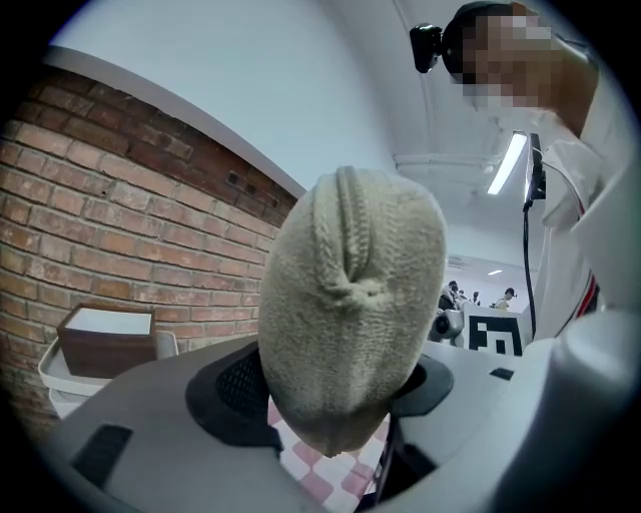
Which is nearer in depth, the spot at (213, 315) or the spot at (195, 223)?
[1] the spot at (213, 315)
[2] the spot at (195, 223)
[2]
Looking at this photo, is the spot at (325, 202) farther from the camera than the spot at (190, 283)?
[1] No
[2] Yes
[1]
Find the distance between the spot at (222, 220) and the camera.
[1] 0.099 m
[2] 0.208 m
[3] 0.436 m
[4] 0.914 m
[3]
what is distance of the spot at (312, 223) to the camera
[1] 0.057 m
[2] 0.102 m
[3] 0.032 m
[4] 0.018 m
[1]
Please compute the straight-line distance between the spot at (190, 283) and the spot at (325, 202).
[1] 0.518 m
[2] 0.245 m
[1]
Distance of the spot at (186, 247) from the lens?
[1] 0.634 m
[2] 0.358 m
[2]
